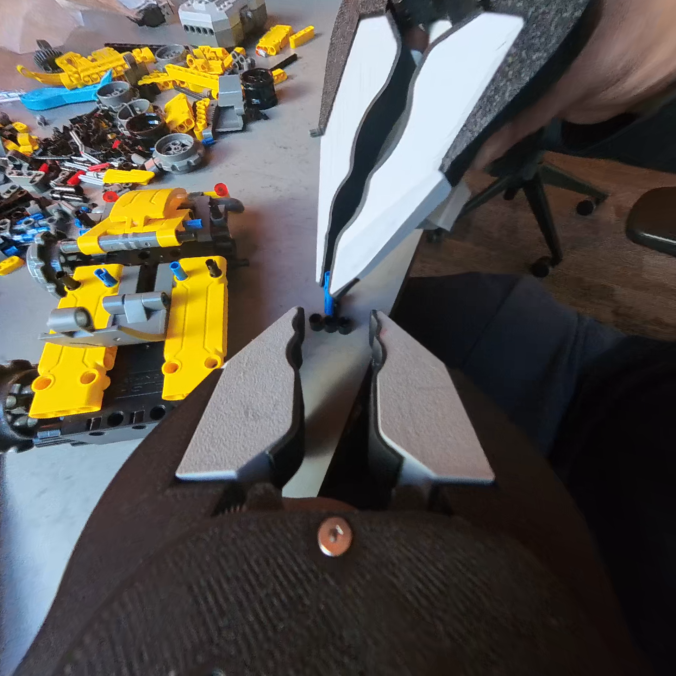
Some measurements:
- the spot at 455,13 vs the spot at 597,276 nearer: spot at 455,13
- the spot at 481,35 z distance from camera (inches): 3.3
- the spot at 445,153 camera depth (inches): 3.6
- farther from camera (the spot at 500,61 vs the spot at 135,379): spot at 135,379
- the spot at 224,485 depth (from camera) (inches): 2.4
